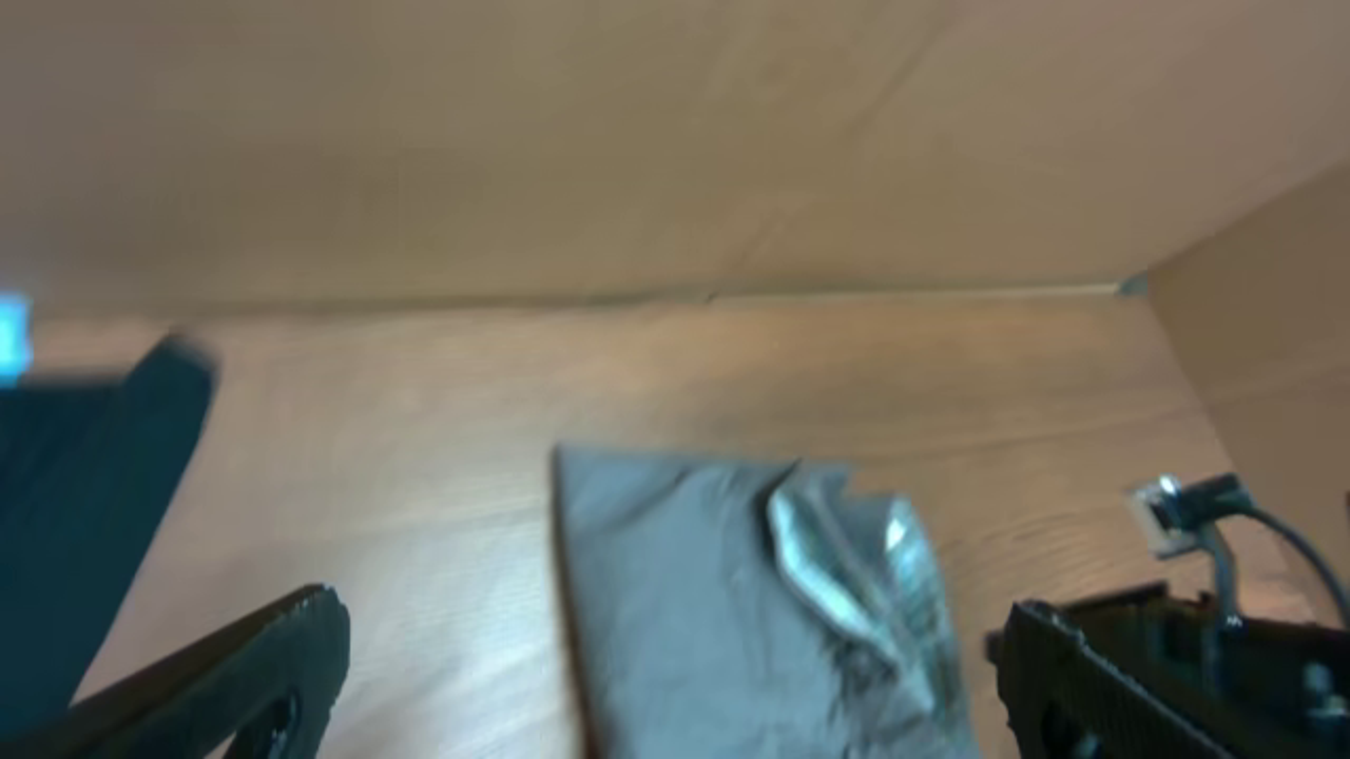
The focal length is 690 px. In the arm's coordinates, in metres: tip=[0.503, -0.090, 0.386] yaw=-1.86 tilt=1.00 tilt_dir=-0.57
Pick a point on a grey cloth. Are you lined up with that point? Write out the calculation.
Grey cloth: at (728, 675)
Where the gripper would land if lowered straight down: (415, 709)
Gap right in the image ≈ 0.184 m
Gap up in the image ≈ 0.023 m
Image right, in the arm's axes = (cos(yaw), sin(yaw)) = (cos(-1.86), sin(-1.86)) = (-0.285, -0.958)
Image up, in the arm's axes = (-sin(yaw), cos(yaw)) = (0.958, -0.285)
Move = gap right * image right + gap up * image up = 0.184 * (-0.285, -0.958) + 0.023 * (0.958, -0.285) = (-0.030, -0.183) m
New position = tip + move = (0.503, -0.090) + (-0.030, -0.183) = (0.473, -0.273) m
Distance to move = sqrt((-0.030)^2 + (-0.183)^2) = 0.185 m
Lined up (within 0.02 m)? 0.185 >= 0.02, so no
